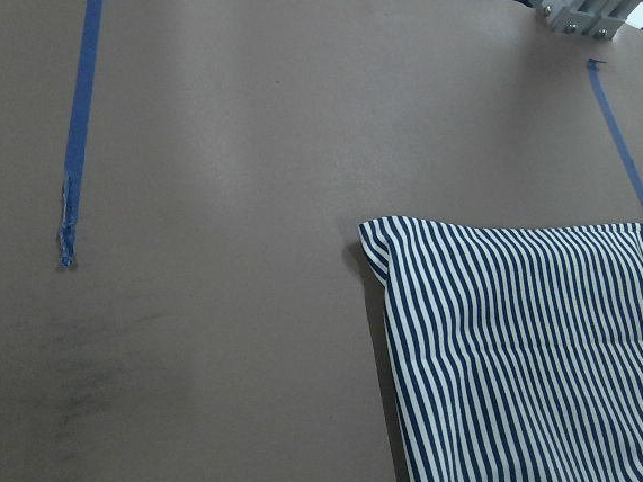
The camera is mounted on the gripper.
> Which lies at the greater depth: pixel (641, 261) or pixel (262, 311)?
pixel (641, 261)
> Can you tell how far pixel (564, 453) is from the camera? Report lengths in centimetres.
29.0 cm
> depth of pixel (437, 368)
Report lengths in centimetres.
29.1 cm
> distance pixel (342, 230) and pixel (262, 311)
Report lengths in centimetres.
7.3 cm
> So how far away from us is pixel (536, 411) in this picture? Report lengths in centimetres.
29.5 cm
